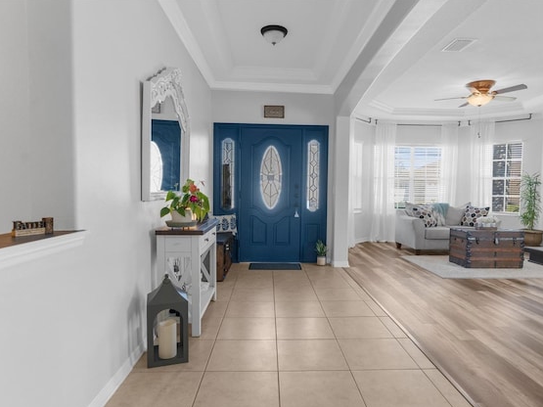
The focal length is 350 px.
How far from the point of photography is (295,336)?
286 cm

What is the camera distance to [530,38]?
12.5ft

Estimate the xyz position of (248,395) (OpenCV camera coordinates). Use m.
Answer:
(-0.13, 1.14, 2.04)

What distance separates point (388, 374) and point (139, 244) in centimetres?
194

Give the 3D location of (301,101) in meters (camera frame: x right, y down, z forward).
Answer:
(0.49, -1.63, 5.50)

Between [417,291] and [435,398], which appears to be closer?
[435,398]

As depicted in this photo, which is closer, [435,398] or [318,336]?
[435,398]

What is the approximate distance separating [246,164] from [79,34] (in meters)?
3.87

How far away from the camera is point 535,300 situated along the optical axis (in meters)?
3.76

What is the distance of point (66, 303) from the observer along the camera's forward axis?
64.0 inches

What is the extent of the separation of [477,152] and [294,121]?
4.72 m

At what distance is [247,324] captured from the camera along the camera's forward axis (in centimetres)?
312

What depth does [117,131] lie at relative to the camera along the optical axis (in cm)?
216

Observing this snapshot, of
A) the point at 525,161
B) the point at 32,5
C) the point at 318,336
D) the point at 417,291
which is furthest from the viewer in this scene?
the point at 525,161

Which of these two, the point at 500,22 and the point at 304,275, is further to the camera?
the point at 304,275

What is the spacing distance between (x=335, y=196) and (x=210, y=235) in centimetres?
260

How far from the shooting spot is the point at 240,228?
5.63 metres

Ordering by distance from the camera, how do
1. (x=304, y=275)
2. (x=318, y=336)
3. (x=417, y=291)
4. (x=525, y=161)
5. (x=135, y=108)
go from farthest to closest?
(x=525, y=161) → (x=304, y=275) → (x=417, y=291) → (x=318, y=336) → (x=135, y=108)

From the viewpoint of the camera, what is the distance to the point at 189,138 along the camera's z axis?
12.3ft

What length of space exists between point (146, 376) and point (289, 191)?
3758 mm

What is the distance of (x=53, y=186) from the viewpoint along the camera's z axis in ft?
5.65

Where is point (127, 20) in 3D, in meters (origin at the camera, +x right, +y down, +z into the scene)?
(-0.92, -1.17, 2.26)

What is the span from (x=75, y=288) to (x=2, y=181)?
598mm
